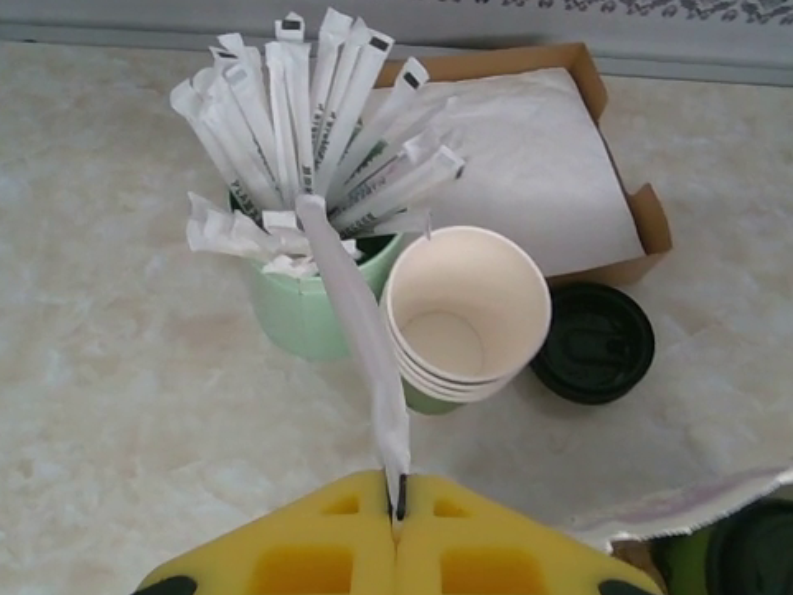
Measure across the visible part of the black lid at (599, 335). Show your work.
Actual span ~ 9.0 cm
Endpoints: (580, 401), (613, 288)
Span in pixels = sqrt((613 - 580)**2 + (401 - 288)**2) = 118 px
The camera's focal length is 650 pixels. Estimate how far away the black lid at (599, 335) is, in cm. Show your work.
Distance = focal length * actual span / span in pixels = 650 * 9.0 / 118 = 49.6 cm
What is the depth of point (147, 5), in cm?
59.4
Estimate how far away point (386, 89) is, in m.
0.542
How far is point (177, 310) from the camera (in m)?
0.492
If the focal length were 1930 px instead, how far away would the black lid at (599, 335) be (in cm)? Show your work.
Distance = focal length * actual span / span in pixels = 1930 * 9.0 / 118 = 147.2 cm
